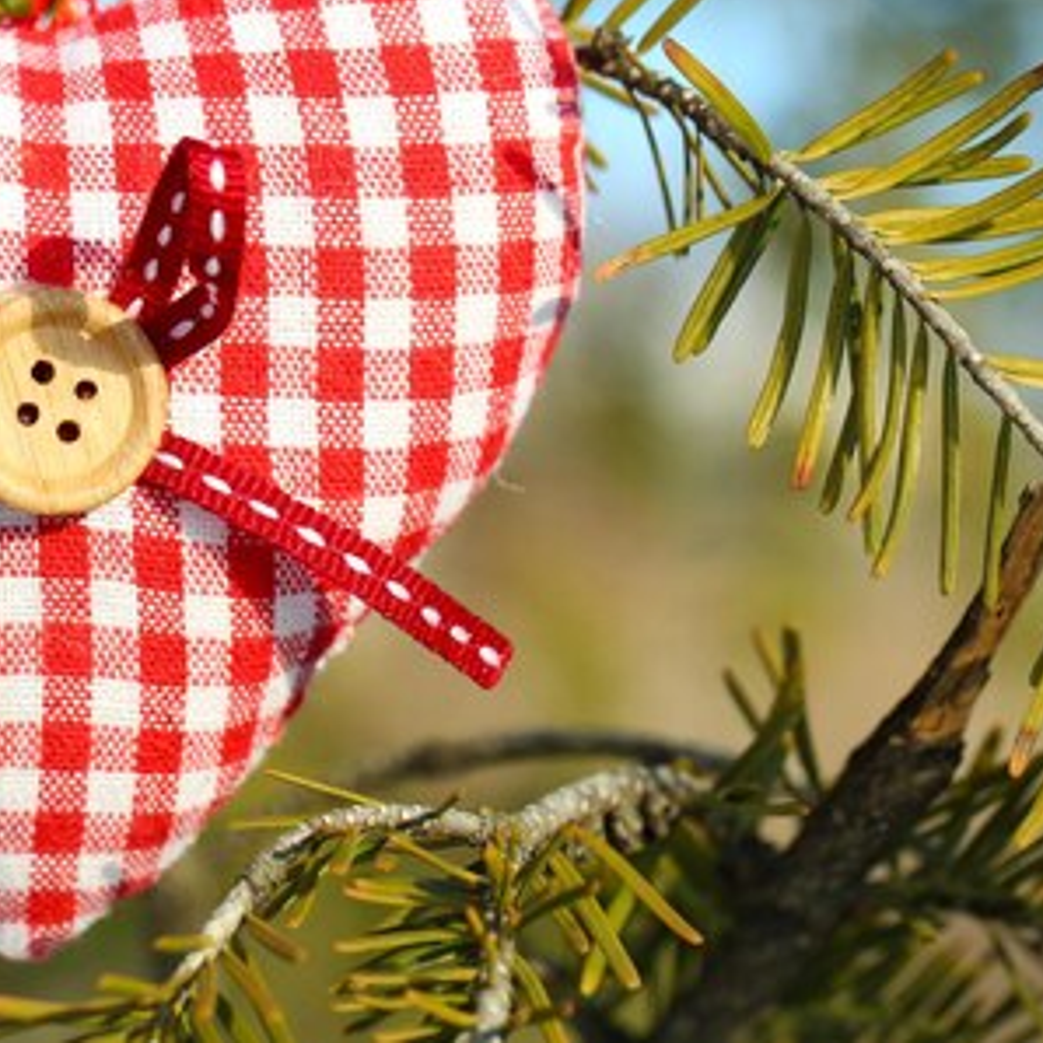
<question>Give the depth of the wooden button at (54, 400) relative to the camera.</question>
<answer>237 mm</answer>
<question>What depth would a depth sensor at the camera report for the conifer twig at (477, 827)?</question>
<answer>228 mm</answer>
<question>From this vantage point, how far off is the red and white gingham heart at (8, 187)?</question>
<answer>245 mm</answer>
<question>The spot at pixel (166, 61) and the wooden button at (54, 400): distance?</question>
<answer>31 mm</answer>
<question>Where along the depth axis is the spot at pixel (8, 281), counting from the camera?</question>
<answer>244 mm</answer>
